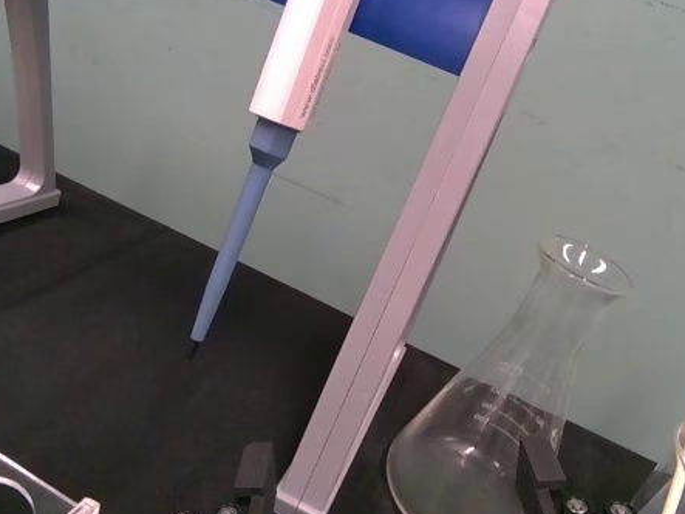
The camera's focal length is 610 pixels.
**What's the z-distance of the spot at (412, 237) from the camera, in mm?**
Depth: 249 millimeters.

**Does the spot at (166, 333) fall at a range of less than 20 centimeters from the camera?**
no

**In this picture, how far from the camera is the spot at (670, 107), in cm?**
Close to 56.1 centimeters.

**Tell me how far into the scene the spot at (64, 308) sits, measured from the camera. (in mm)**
It's about 364 millimeters away.

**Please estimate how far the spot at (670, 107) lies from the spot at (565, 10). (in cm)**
~13.6 centimeters

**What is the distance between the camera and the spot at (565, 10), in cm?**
Somewhere near 56.7 centimeters.

